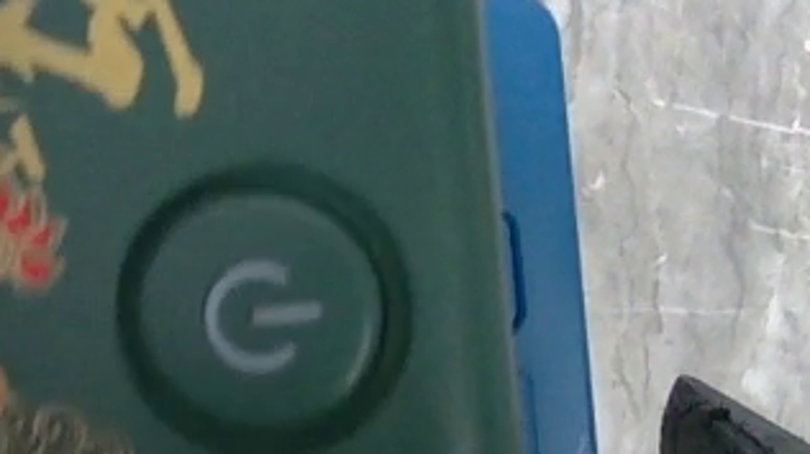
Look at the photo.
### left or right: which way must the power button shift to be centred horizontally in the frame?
right

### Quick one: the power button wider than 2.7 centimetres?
no

